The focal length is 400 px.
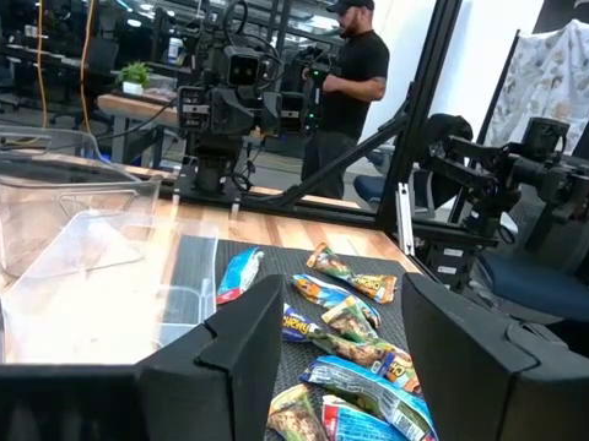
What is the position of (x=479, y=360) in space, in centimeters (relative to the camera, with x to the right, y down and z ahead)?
(3.1, 2.4, 6.6)

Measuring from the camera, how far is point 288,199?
30.38 inches

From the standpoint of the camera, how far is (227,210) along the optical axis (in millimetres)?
737

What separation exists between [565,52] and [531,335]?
2.932 meters

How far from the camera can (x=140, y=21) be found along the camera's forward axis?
11.693ft

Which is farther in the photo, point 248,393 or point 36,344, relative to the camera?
point 36,344

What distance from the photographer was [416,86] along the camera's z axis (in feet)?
2.370

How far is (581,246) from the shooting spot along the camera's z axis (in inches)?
76.23

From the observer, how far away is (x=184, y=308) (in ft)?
1.377

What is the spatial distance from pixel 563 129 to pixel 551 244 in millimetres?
1541

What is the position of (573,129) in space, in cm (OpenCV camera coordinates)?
(158.5, -51.9, 218.2)

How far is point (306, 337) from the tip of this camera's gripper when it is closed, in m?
0.292

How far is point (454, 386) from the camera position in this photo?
74 mm

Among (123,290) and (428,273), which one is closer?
(123,290)

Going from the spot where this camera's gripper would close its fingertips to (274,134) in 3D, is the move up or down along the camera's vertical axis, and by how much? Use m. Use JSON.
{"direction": "up", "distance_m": 0.141}

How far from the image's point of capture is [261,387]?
3.14 inches

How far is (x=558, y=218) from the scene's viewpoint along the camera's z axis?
0.698 m

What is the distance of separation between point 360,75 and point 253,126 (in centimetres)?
185.4

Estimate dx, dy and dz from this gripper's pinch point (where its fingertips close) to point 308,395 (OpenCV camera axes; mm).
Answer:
(-3, 120, 207)

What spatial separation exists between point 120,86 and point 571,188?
2.237 meters

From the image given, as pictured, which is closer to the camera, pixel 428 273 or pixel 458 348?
pixel 458 348

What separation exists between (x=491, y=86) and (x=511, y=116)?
444 millimetres

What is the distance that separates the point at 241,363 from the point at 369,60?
7.847 feet

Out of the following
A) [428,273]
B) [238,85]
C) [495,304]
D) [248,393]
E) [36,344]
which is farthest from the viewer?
[495,304]

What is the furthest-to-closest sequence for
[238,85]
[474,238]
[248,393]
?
[474,238] > [238,85] > [248,393]

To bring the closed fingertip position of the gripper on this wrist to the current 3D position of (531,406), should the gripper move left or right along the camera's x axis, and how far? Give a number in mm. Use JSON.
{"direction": "right", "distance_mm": 18}

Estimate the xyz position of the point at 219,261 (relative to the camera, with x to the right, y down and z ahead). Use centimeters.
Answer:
(-10.1, 5.6, 54.0)
